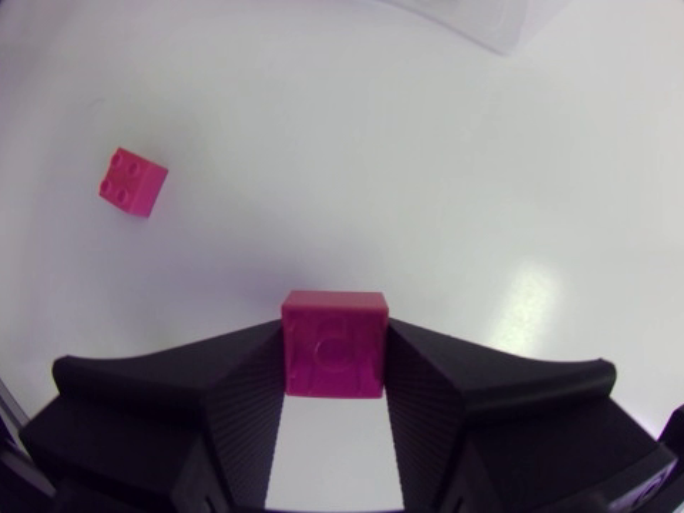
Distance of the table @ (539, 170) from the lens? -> 155 mm.
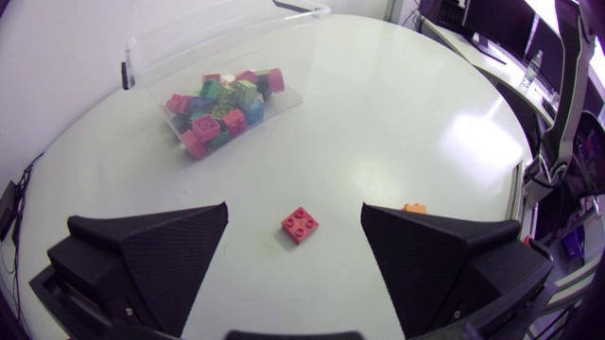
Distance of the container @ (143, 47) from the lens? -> 251 mm.
